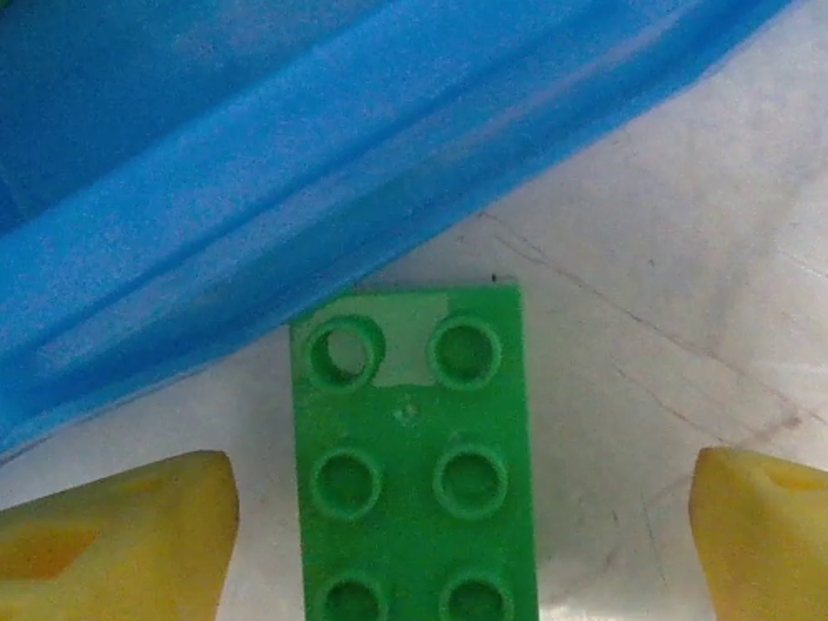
How do I reposition the tool tip sideways and up or down so it's aimed at the green lego seen at (x=408, y=378)? In mm, please. Use a full sentence.
To face the green lego seen at (x=408, y=378) head-on, the hand should translate 7 mm left and 18 mm up.

Relative to the claw's center line in the wrist camera, how far up or down is the blue bin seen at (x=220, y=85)? In mm, please. Use a full sentence.
The vertical component of the blue bin's offset from the gripper axis, in the wrist image, is 48 mm up.

how much further forward from the fingertips to the blue bin
In mm, please. Use a full sentence.
The remaining forward travel before the fingers are even with the blue bin is 38 mm.

